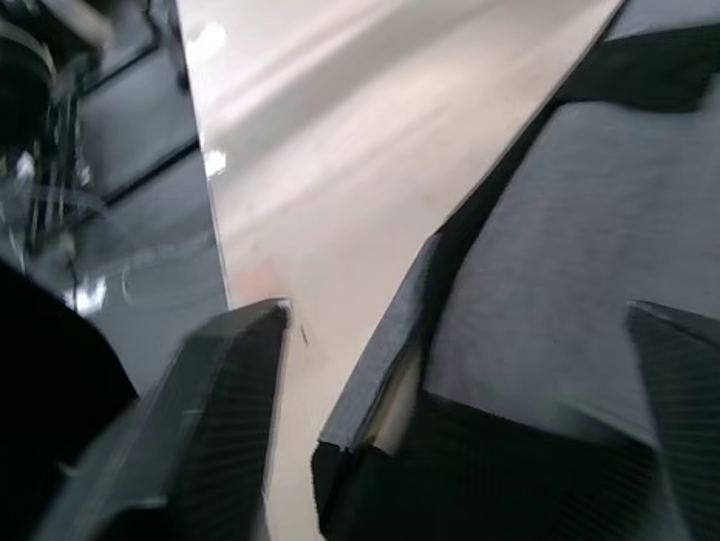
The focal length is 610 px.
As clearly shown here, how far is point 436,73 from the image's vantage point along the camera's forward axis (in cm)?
32.7

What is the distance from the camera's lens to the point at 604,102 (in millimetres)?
185

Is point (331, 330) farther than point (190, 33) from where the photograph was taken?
No

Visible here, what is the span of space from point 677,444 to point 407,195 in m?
0.204

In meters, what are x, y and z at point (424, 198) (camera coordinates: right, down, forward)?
(0.029, -0.032, 0.272)

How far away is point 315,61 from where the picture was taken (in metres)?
0.392

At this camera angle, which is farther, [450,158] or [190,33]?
[190,33]

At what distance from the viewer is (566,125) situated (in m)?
0.184

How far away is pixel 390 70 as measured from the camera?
0.348m

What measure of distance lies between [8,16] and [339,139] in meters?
0.165

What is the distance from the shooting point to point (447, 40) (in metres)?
0.341

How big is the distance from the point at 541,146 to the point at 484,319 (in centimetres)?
6.1

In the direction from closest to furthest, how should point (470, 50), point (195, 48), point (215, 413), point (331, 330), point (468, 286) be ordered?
1. point (215, 413)
2. point (468, 286)
3. point (331, 330)
4. point (470, 50)
5. point (195, 48)

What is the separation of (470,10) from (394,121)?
0.094 metres

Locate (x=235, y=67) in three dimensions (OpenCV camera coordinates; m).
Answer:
(-0.088, -0.144, 0.436)

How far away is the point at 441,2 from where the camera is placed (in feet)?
1.212

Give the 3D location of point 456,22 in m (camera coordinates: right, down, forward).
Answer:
(0.056, -0.144, 0.348)

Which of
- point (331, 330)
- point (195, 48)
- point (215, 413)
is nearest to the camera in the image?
point (215, 413)

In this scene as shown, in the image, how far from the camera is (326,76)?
1.229ft

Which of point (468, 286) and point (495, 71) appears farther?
point (495, 71)

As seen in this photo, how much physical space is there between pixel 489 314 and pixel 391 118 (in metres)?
0.186

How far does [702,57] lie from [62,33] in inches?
11.24

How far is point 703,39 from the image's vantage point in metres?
0.191
